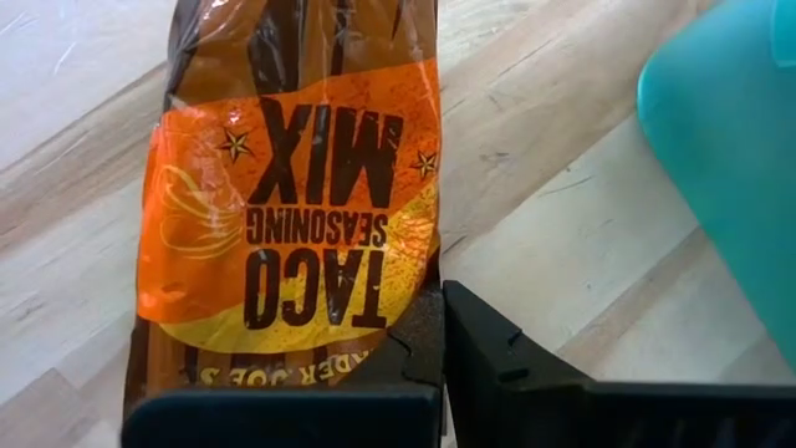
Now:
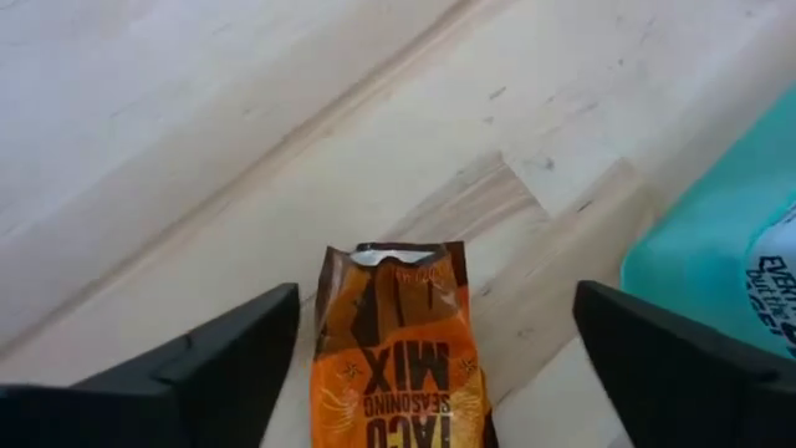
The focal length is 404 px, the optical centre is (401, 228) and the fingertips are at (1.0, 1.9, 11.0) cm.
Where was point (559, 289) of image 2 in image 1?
[547, 97]
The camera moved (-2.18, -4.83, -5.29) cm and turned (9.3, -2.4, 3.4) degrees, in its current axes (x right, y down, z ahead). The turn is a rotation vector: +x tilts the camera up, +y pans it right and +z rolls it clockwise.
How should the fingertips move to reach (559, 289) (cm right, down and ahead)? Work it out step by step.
Match in image 1: (547, 97)
Lens distortion: small
Without the rotation = (547, 97) rotated by (-9.3, 2.4, -3.4) degrees = (554, 156)
Shift in y = 156 - 289 = -133 px
Pixels from centre = 156 - 228 = -72 px
Depth = (focal length × move down - pixels from centre × move ahead) / shift = (404 × (-4.83) - (-72) × (-5.29)) / (-133) = (-1951.32 - 380.88) / (-133) = -2332.2 / (-133) = 17.5 cm
Right of the camera = (x - centre x) × depth / focal length = (559 - 401) × 17.5 / 404 = 6.8 cm
Down from the camera = (y - centre y) × depth / focal length = (289 - 228) × 17.5 / 404 = 2.6 cm
Offset = (right, down, depth) - fingertips = (6.8, 2.6, 17.5) - (1.0, 1.9, 11.0) = (5.8, 0.7, 6.5) cm
If I closed now, would that point be between the fingertips? no
